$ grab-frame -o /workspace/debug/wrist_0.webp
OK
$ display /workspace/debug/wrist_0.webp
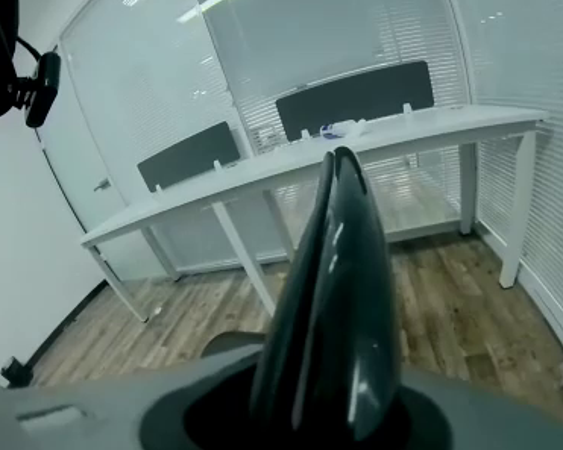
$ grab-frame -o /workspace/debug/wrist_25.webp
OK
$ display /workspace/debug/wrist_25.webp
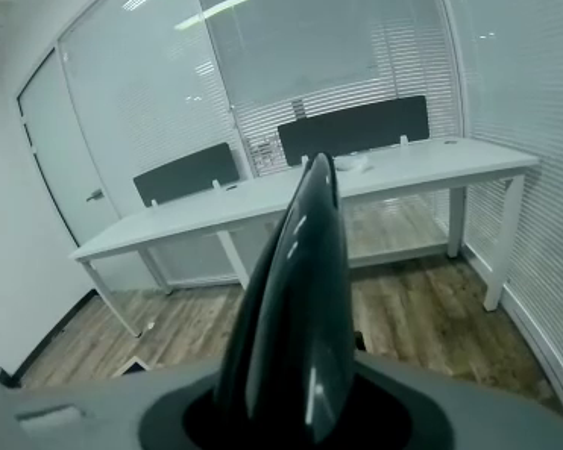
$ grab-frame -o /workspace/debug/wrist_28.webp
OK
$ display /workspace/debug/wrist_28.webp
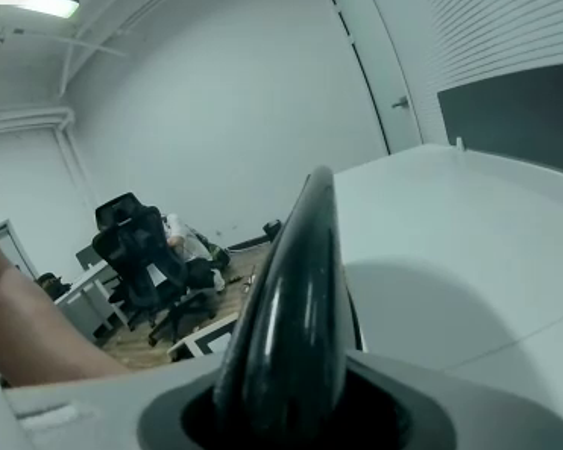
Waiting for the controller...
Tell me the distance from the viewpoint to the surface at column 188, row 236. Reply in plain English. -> 6.4 ft from the camera.
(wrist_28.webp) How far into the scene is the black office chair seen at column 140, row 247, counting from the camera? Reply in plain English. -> That's 4.9 ft.
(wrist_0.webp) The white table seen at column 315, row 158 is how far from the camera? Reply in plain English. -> 2.2 ft, roughly.
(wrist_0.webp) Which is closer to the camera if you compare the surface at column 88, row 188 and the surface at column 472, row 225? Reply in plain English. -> That's the surface at column 472, row 225.
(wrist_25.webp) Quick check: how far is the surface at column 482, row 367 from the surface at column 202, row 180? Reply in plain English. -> That's roughly 5.7 ft.
